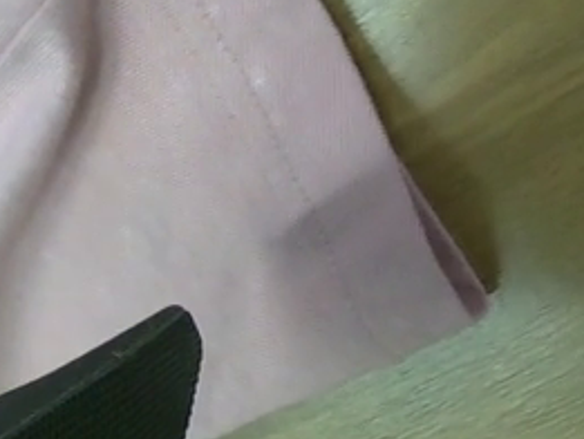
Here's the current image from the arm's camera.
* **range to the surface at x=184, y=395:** 15.0 centimetres.
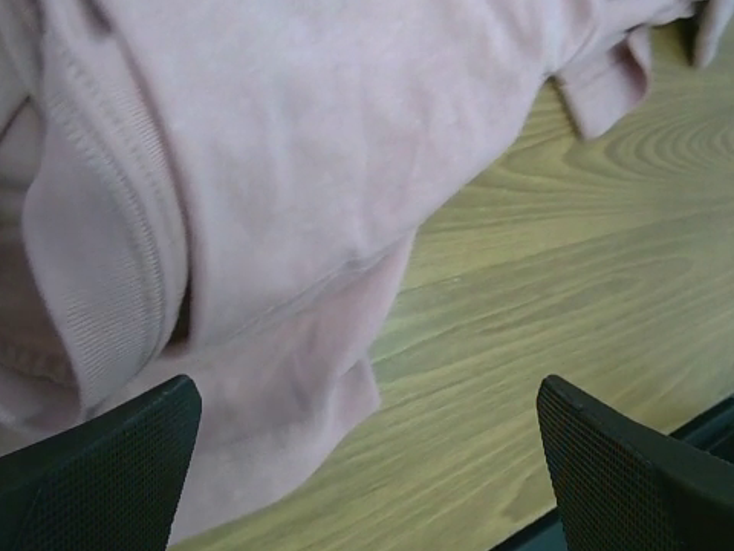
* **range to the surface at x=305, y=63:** 15.7 centimetres.
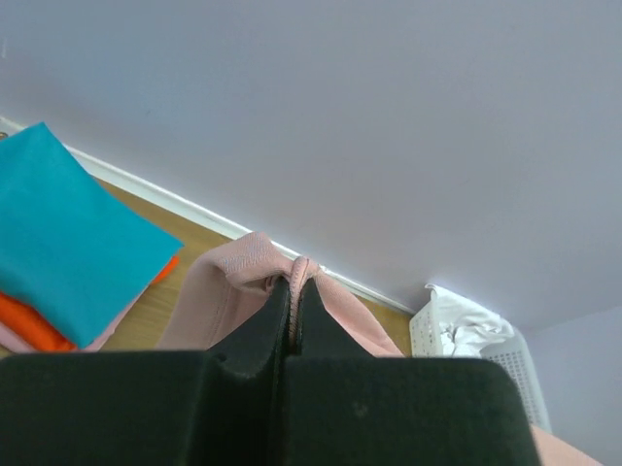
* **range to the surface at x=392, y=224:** 66.7 centimetres.
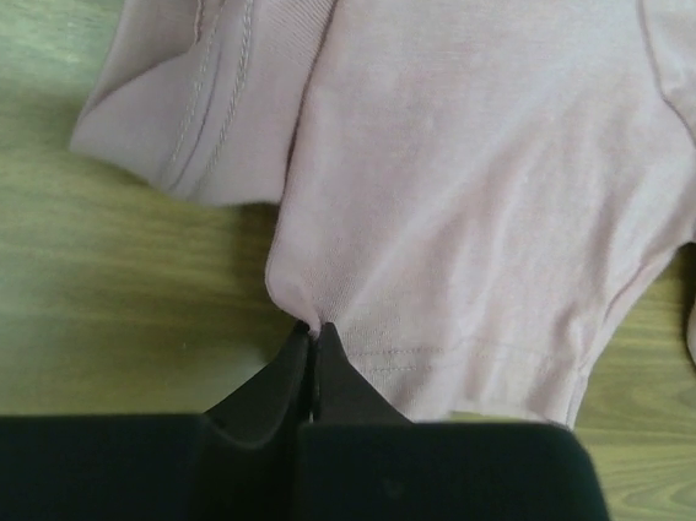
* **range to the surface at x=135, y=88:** 11.5 centimetres.
